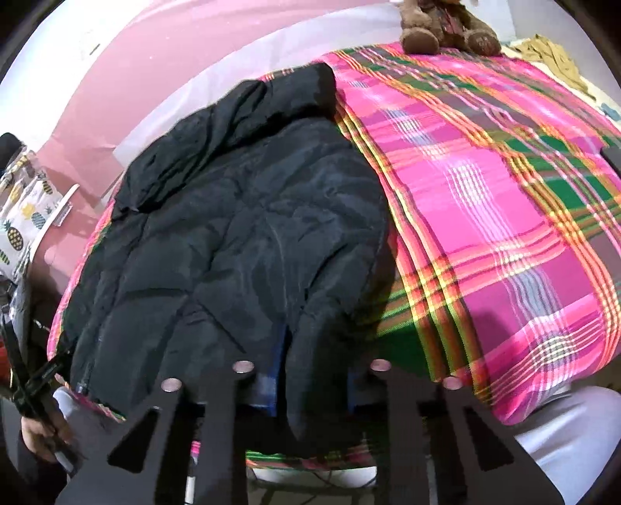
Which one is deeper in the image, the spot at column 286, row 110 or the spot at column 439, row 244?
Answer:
Probably the spot at column 286, row 110.
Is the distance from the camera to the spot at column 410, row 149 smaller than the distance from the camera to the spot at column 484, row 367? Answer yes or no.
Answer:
no
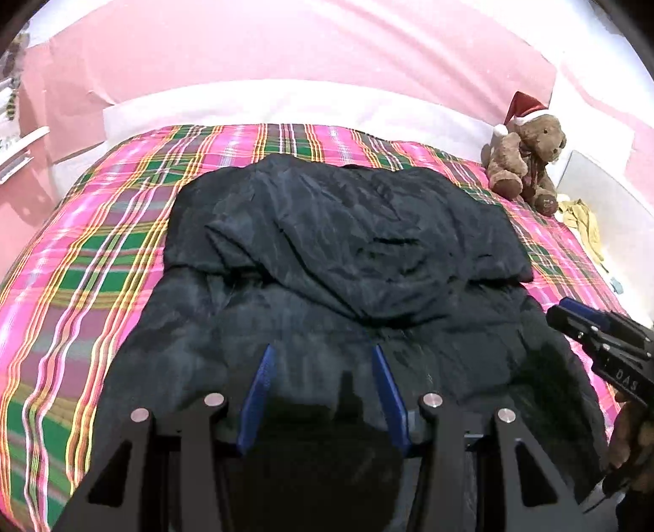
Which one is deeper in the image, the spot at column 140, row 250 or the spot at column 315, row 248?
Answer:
Probably the spot at column 140, row 250.
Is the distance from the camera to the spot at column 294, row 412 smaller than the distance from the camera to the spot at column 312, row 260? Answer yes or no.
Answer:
yes
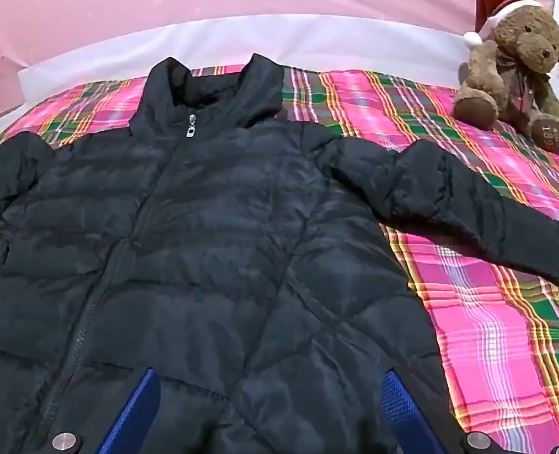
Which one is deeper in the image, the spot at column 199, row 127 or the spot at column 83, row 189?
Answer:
Probably the spot at column 199, row 127.
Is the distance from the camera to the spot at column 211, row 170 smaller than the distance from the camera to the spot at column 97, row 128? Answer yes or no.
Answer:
yes
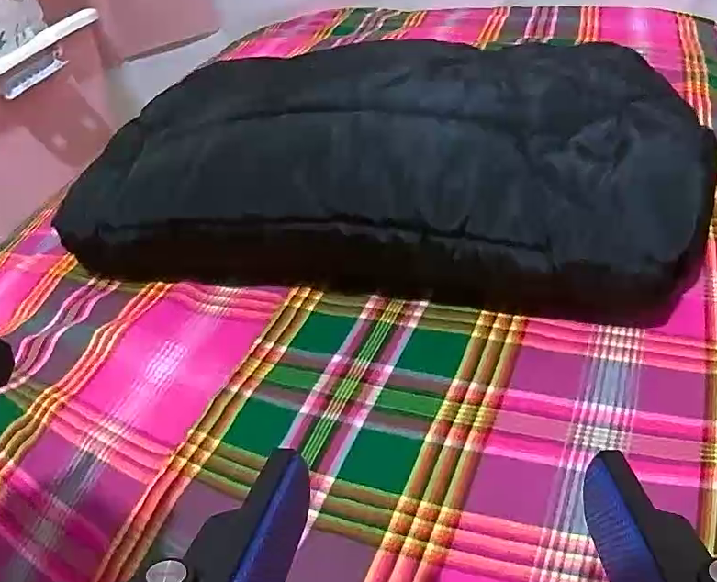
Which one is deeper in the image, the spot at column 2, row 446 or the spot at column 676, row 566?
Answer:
Probably the spot at column 2, row 446.
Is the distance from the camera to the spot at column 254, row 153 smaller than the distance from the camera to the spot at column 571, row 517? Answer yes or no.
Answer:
no
